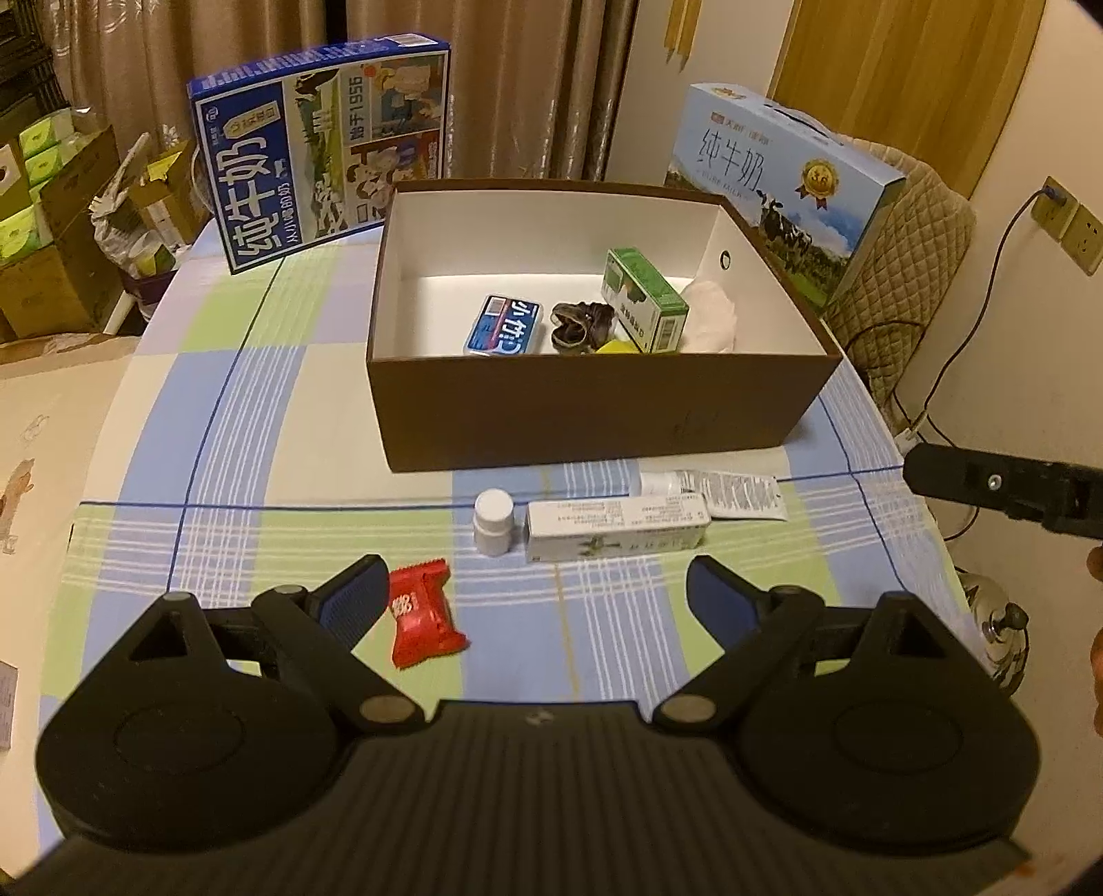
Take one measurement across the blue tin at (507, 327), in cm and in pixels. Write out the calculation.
True size ~ 5.1 cm
Edges: (475, 323), (533, 332)
Size in the image = sqrt((533 - 475)**2 + (332 - 323)**2) = 59 px
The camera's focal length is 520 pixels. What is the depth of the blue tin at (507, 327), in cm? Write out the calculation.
Depth = focal length * true size / size in the image = 520 * 5.1 / 59 = 44.9 cm
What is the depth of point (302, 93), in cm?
38.7
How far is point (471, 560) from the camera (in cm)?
34.9
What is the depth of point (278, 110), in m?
0.39
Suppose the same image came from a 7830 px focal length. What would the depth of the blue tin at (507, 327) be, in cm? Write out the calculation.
Depth = focal length * true size / size in the image = 7830 * 5.1 / 59 = 676.8 cm
